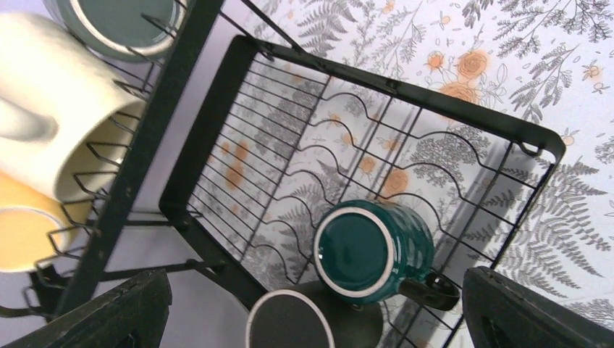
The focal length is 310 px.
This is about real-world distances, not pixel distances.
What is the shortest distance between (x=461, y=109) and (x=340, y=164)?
158 mm

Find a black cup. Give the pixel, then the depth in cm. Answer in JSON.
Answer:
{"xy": [304, 322], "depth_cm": 23.4}

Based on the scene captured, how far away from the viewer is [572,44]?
11.15 inches

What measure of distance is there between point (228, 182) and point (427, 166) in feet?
0.984

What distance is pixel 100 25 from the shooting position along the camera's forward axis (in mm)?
201

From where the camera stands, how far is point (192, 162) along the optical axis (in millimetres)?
485

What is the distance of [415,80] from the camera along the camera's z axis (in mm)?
358

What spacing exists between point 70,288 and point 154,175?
1.306 feet

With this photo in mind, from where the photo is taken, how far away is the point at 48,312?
20.9 cm

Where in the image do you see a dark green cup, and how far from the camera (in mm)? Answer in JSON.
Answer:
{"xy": [376, 250], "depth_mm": 237}

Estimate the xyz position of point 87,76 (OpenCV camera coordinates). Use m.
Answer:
(-0.135, -0.059, 0.190)

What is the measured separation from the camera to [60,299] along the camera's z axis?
0.201m

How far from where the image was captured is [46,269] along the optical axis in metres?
0.224

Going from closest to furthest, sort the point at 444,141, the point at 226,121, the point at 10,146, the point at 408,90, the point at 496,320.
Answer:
the point at 496,320
the point at 10,146
the point at 408,90
the point at 444,141
the point at 226,121

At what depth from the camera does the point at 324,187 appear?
0.398 m

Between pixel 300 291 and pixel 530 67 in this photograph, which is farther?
pixel 530 67

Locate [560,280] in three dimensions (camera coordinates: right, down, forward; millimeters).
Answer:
(213, 90, 261)

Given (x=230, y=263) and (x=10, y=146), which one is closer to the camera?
(x=10, y=146)

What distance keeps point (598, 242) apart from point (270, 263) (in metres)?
0.341
